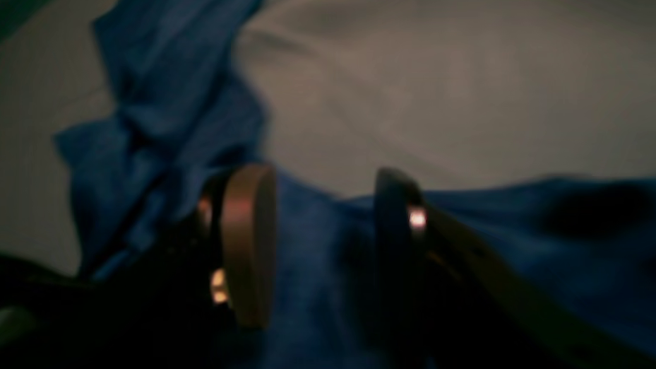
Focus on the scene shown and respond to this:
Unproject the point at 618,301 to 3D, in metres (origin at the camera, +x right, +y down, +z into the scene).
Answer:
(0.090, 0.036, 0.118)

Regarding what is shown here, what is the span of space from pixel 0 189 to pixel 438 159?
0.440 meters

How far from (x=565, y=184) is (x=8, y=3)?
65.2 centimetres

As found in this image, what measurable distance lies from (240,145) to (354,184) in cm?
7.6

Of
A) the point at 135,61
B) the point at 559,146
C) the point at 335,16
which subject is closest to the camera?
the point at 559,146

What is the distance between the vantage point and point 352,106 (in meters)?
0.181

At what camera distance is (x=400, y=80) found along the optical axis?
17.1 centimetres

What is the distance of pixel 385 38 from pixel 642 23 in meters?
0.093

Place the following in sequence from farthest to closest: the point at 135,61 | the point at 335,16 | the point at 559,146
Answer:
the point at 135,61, the point at 335,16, the point at 559,146

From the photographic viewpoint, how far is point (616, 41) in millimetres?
135

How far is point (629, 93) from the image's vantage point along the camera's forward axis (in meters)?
0.129

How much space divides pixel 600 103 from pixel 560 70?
0.018 metres

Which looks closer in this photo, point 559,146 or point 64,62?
point 559,146

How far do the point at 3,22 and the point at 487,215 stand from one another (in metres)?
0.619

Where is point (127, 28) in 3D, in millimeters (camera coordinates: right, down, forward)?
(-161, -125, 315)

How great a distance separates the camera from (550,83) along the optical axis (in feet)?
0.465

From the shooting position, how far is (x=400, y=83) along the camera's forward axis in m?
0.171

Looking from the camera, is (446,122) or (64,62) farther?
(64,62)

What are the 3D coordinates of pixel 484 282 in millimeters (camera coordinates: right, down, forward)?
(27, 17, 67)

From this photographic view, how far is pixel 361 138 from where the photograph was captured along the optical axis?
17.7 centimetres

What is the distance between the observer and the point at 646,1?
0.436 feet

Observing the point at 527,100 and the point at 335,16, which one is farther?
the point at 335,16

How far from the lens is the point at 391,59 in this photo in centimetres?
17.6
